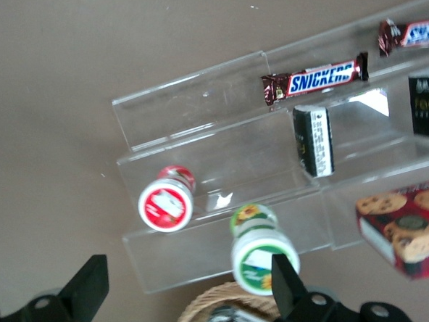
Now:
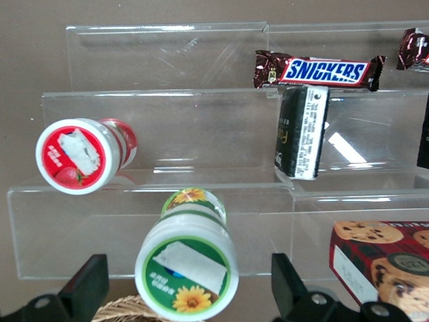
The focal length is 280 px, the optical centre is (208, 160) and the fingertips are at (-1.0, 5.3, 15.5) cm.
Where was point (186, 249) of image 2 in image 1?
[261, 252]
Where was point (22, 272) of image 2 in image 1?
[146, 289]
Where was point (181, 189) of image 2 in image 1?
[239, 207]
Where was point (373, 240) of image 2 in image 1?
[384, 210]
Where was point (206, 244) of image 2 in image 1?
[273, 246]
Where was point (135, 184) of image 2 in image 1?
[204, 210]
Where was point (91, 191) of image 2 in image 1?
[182, 227]
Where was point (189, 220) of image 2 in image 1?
[257, 234]
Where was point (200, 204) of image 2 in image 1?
[258, 218]
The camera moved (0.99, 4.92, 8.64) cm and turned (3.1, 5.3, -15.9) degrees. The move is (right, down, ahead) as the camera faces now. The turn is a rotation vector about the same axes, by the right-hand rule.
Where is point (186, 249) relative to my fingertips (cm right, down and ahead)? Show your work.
In image 1: (261, 252)
Lens distortion: small
Without the rotation = (261, 252) rotated by (-3.1, -5.3, 15.9) degrees = (206, 276)
Shift in y = 276 − 249 = 27 px
Pixels from centre = 276 − 160 = 116 px
Depth = (focal length × move down − pixels from centre × move ahead) ÷ shift = (280 × 4.92 − 116 × 8.64) ÷ 27 = (1377.6 − 1002.24) ÷ 27 = 375.36 ÷ 27 = 13.9 cm
Right of the camera = (x − centre x) × depth ÷ focal length = (186 − 208) × 13.9 ÷ 280 = -1.1 cm
Down from the camera = (y − centre y) × depth ÷ focal length = (249 − 160) × 13.9 ÷ 280 = 4.4 cm
From the fingertips = (right, down, depth) − fingertips = (-1.1, 4.4, 13.9) − (-1.0, 5.3, 15.5) = (-0.1, -0.9, -1.6) cm
Would closing now pinch that exact spot? maybe
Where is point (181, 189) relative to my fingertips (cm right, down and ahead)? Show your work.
In image 1: (239, 207)
Lens distortion: small
Without the rotation = (239, 207) rotated by (-3.1, -5.3, 15.9) degrees = (197, 226)
Shift in y = 226 − 189 = 37 px
Pixels from centre = 226 − 160 = 66 px
Depth = (focal length × move down − pixels from centre × move ahead) ÷ shift = (280 × 4.92 − 66 × 8.64) ÷ 37 = (1377.6 − 570.24) ÷ 37 = 807.36 ÷ 37 = 21.8 cm
Right of the camera = (x − centre x) × depth ÷ focal length = (181 − 208) × 21.8 ÷ 280 = -2.1 cm
Down from the camera = (y − centre y) × depth ÷ focal length = (189 − 160) × 21.8 ÷ 280 = 2.3 cm
From the fingertips = (right, down, depth) − fingertips = (-2.1, 2.3, 21.8) − (-1.0, 5.3, 15.5) = (-1.1, -3.0, 6.3) cm
Would closing now pinch that exact spot? no
